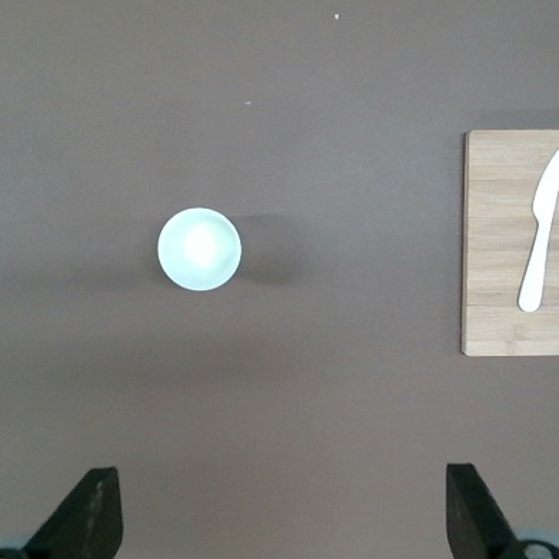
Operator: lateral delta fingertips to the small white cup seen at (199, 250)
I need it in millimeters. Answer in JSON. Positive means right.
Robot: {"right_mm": -96}
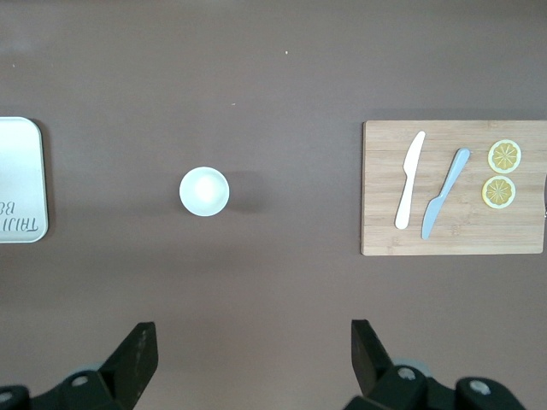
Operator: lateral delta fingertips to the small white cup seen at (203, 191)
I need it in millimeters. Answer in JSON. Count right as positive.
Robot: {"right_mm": -96}
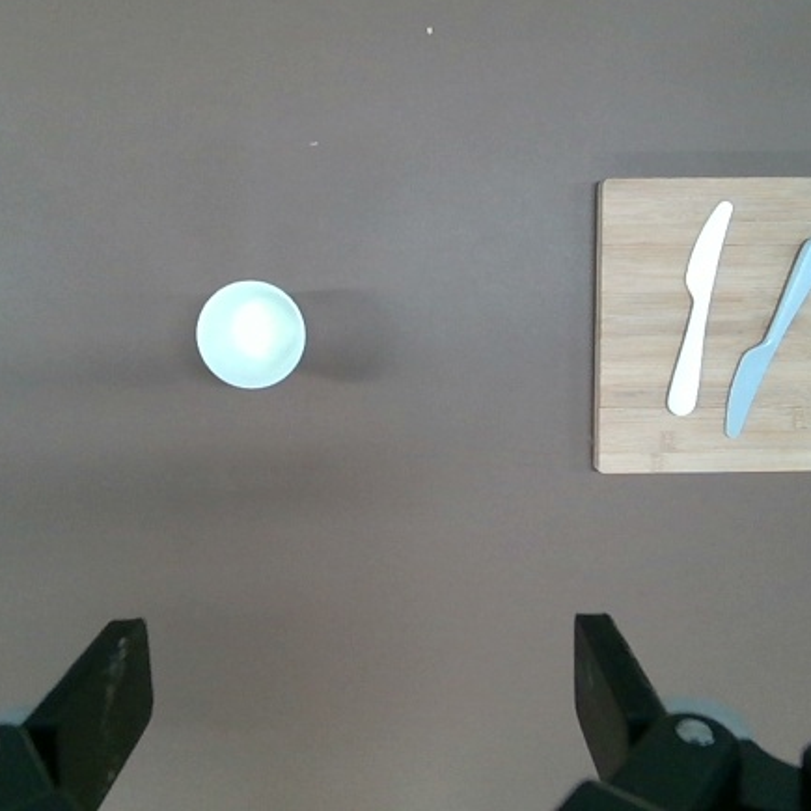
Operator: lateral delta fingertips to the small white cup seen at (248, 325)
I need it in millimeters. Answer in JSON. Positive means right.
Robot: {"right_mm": -98}
